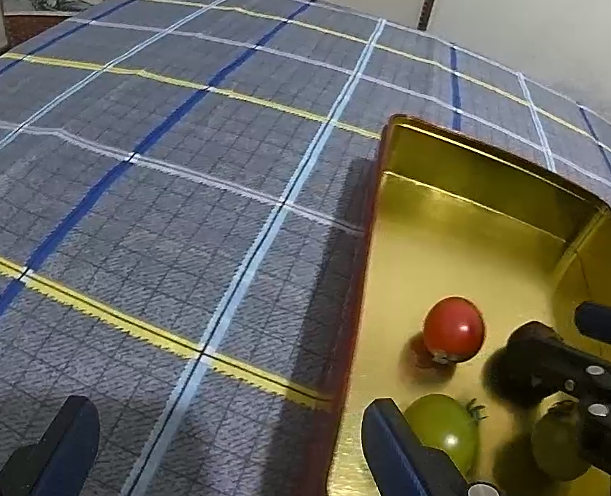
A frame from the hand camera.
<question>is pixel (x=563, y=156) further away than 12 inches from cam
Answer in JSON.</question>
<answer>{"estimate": true}</answer>
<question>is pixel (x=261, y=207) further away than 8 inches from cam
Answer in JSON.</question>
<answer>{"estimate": true}</answer>
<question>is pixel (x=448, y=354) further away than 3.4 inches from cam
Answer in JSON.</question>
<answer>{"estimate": true}</answer>
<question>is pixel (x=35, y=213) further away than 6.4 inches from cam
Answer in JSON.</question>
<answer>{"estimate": true}</answer>
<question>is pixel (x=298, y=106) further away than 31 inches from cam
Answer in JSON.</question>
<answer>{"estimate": false}</answer>
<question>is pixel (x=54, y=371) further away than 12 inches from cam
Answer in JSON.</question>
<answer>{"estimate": false}</answer>
